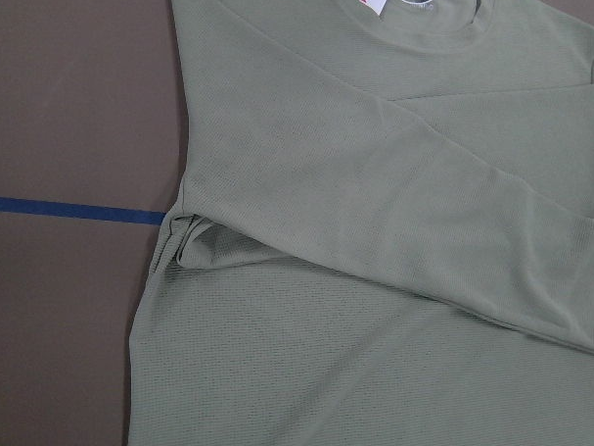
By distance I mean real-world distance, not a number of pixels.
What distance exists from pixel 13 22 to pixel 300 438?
1.241 ft

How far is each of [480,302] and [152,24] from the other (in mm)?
360

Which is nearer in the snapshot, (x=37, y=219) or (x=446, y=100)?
(x=37, y=219)

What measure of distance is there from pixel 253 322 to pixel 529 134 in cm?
33.7

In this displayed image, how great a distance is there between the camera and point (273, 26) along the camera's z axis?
0.412 metres

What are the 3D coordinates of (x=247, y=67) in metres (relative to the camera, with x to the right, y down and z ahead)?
(-0.043, -0.134, 0.393)

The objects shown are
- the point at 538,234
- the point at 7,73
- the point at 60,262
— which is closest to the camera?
the point at 60,262

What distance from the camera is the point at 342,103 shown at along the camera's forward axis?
16.07 inches

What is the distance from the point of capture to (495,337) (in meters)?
0.385

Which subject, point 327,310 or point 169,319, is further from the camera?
point 327,310

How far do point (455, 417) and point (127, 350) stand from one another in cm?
25.2

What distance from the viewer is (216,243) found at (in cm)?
34.4

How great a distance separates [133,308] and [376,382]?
18.7 cm

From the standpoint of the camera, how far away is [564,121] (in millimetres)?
481

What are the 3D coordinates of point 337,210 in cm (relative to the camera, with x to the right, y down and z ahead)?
(3.3, -1.0, 37.6)

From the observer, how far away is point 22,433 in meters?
0.277

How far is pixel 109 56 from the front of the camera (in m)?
0.361

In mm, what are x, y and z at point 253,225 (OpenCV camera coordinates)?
(-33, 2, 352)

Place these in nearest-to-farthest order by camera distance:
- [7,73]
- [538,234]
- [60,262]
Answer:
[60,262], [7,73], [538,234]

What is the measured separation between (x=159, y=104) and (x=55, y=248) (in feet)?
0.443

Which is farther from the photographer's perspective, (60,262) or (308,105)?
(308,105)

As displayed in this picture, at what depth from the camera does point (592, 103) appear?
50.2cm

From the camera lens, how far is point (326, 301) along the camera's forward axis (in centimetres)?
35.3
